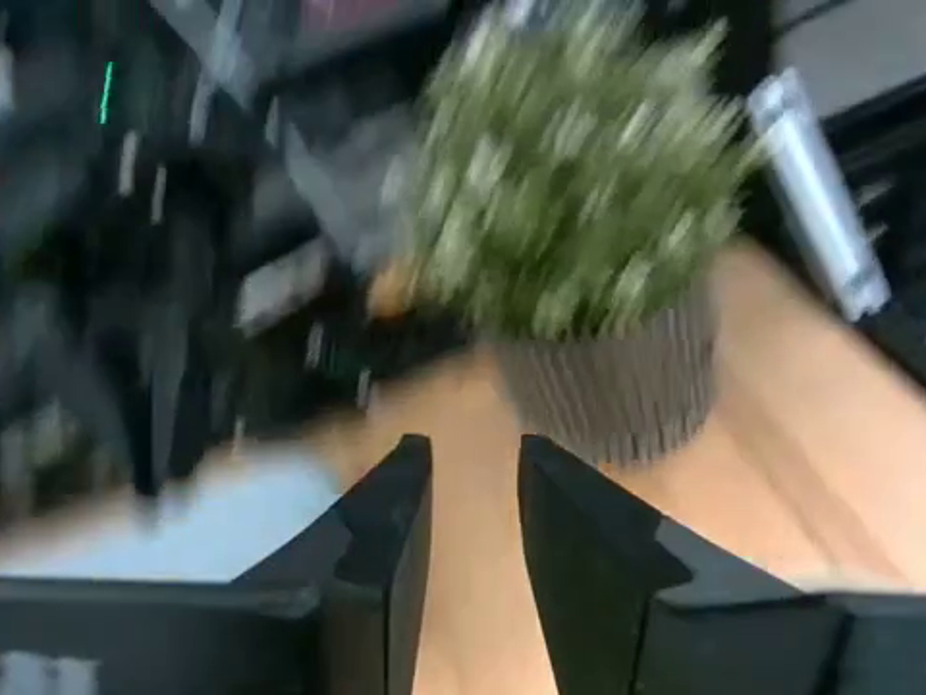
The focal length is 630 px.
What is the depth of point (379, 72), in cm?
69.8
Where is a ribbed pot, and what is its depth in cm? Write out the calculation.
Location: (612, 394)
Endpoints: (519, 416), (710, 360)
Apparent size = sqrt((710 - 519)**2 + (416 - 360)**2) = 199 px
True size ~ 10.8 cm
Depth = focal length * true size / apparent size = 630 * 10.8 / 199 = 34.2 cm
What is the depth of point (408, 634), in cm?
7.0
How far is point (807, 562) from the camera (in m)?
0.292
